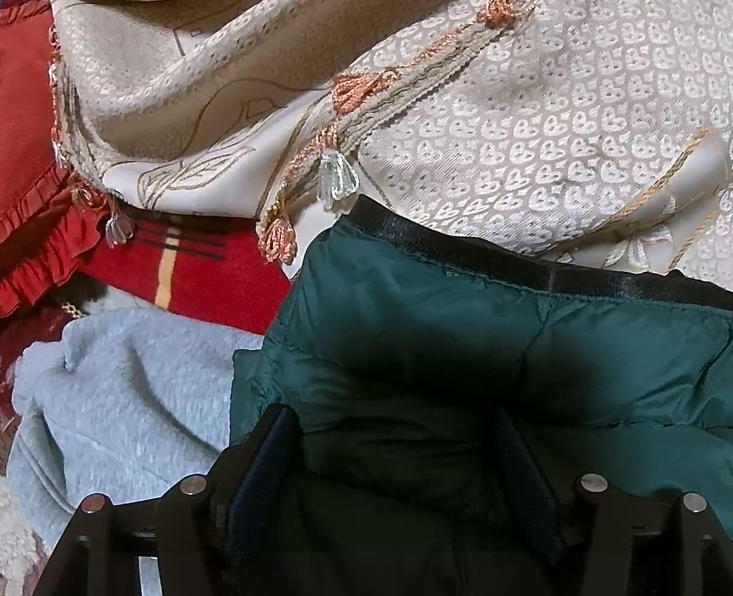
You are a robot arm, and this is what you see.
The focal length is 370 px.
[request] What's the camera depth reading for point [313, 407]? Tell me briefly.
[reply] Somewhere near 10.9cm.
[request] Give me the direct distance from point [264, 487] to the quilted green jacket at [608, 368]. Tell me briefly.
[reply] Roughly 10.1cm in a straight line.
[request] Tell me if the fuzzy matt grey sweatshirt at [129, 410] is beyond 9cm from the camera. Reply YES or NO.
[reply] YES
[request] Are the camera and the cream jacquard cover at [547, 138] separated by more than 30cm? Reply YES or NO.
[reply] NO
